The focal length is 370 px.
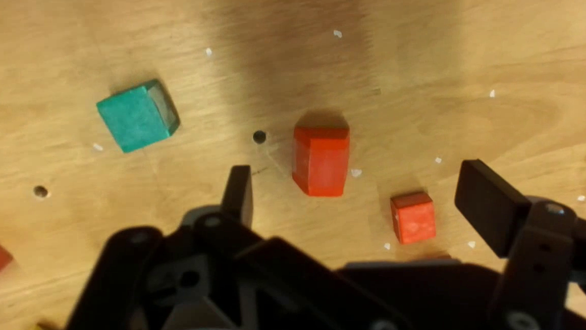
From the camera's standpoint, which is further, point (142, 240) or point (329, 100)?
point (329, 100)

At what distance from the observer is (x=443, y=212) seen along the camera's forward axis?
0.935ft

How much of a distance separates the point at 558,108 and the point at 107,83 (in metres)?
0.316

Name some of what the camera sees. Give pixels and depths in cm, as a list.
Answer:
- smaller red block (415, 221): 27.6 cm

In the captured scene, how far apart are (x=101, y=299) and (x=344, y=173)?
7.73 inches

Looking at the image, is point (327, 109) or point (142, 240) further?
point (327, 109)

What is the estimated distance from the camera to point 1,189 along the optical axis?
0.913ft

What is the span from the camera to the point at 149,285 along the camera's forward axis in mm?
95

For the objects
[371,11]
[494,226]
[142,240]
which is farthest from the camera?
[371,11]

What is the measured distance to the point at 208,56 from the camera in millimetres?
252

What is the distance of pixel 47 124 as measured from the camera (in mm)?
266

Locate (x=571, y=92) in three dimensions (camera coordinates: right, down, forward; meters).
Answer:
(0.197, -0.052, 0.259)

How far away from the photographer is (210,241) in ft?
0.328

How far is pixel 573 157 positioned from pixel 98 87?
1.130ft

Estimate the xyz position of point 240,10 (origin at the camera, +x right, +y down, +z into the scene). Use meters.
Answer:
(-0.034, -0.100, 0.244)

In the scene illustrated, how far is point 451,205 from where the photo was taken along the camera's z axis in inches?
11.15

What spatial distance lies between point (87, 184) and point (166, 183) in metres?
0.057

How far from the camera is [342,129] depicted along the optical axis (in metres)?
0.263
